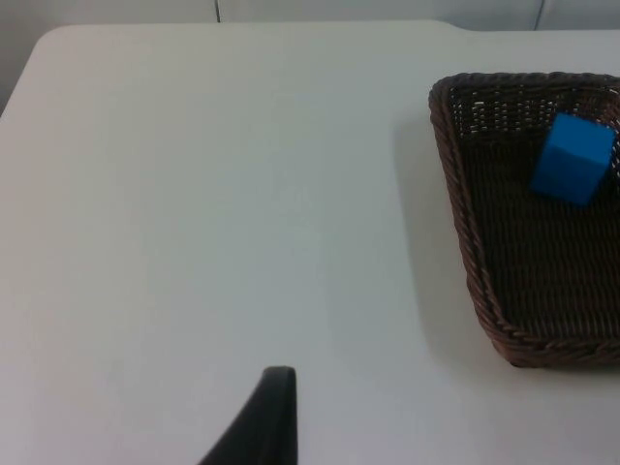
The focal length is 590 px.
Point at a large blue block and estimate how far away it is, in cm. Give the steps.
Location: (573, 158)
Edges: (561, 199), (587, 120)
Apparent size = sqrt((587 - 561)^2 + (199 - 120)^2) = 83 px
True size: about 7.0 cm
Distance from the camera = focal length * true size / apparent size = 590 * 7.0 / 83 = 49.8 cm
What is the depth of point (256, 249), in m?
0.507
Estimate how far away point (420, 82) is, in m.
0.662
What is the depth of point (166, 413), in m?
0.413
